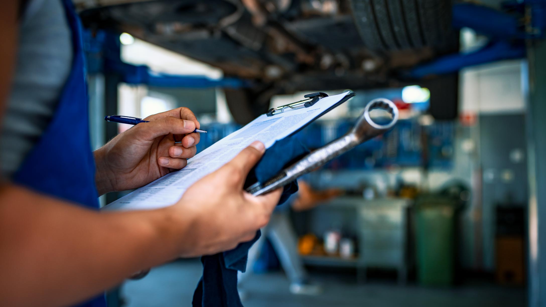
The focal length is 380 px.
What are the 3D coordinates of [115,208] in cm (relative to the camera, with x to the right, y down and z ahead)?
(-26, 9, 63)

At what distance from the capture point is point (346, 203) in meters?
5.06

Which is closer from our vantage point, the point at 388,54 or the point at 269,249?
the point at 388,54

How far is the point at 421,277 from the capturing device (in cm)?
462

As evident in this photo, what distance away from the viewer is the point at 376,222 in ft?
16.0

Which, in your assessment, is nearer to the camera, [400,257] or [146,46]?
[400,257]

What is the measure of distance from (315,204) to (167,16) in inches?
134

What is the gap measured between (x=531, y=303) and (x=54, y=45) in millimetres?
2649

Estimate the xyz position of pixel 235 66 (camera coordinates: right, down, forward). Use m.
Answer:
(-0.33, -0.77, 3.31)

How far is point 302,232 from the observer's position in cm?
567

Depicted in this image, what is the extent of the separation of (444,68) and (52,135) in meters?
2.80

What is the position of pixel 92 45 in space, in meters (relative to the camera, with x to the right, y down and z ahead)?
(-1.11, -0.67, 2.33)

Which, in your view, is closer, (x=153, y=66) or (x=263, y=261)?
(x=263, y=261)

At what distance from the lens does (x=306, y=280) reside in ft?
14.2

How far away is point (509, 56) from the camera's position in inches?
95.4

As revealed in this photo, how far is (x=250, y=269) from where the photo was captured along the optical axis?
3.91 metres

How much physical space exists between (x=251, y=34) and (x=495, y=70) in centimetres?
453

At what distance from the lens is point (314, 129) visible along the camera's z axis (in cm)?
560

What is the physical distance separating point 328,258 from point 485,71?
3.58m

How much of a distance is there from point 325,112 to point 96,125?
231cm

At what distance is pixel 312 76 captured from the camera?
10.6 feet

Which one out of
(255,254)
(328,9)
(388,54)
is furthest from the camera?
(255,254)

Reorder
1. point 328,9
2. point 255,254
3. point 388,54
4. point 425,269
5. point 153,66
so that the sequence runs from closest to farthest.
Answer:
point 328,9
point 388,54
point 255,254
point 425,269
point 153,66
